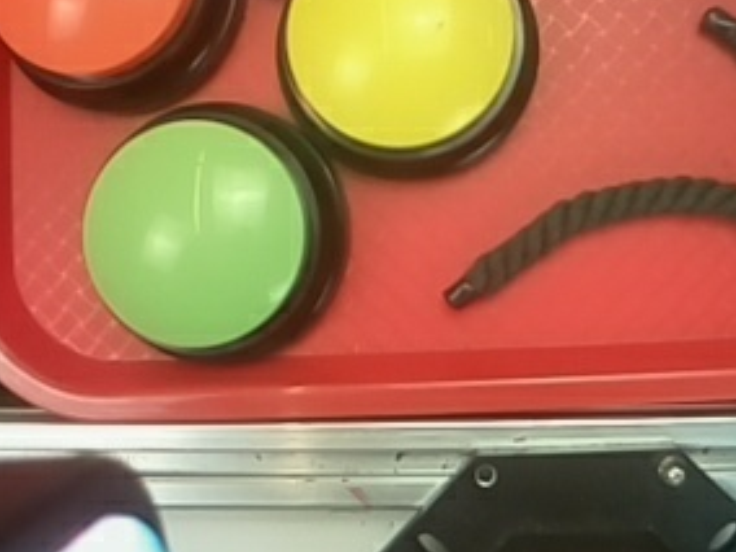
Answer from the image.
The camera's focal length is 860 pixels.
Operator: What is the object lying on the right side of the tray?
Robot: It is a piece of dark twisted rope.
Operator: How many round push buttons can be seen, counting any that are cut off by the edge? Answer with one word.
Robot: Three
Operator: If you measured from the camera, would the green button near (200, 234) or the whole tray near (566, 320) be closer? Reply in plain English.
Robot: It looks like the green button is nearer.
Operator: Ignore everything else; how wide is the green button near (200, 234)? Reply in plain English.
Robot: About 3 inches across.
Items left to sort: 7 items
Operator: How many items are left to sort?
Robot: 7 items
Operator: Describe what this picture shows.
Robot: A red tray holds green, yellow and orange-red round buttons and a dark twisted cord, with a metal frame and black parts below it.
